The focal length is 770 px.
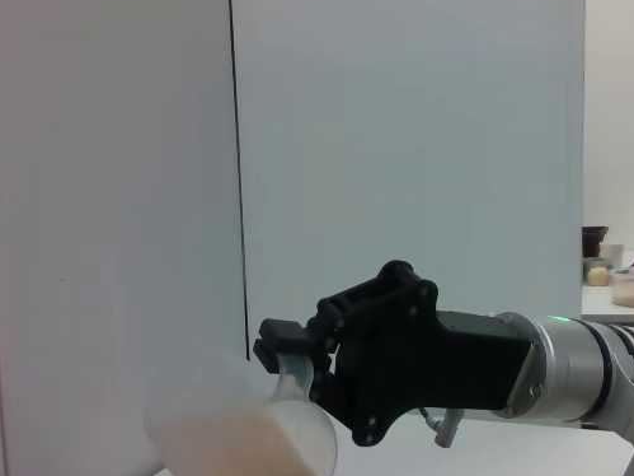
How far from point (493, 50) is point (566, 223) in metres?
0.202

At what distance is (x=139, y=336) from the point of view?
747 mm

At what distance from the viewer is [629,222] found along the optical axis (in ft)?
8.086

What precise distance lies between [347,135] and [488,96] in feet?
0.537

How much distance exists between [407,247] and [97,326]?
0.369 meters

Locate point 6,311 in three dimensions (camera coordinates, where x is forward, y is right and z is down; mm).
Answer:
(590, -232, 55)

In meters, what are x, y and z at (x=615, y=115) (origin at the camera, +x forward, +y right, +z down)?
(2.437, 0.935, -0.384)

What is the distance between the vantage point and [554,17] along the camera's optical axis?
81.5 cm

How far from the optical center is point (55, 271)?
2.092 feet

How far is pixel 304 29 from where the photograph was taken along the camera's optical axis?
2.944 ft

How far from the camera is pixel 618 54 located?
241.1 cm

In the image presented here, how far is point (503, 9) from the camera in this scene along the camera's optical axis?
2.721 feet

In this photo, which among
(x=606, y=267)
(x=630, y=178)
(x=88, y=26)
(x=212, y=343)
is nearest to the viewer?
(x=88, y=26)

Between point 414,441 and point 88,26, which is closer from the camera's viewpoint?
point 88,26

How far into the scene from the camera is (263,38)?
0.913 meters

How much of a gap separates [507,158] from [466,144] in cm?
4.7

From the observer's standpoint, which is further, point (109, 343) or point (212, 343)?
point (212, 343)
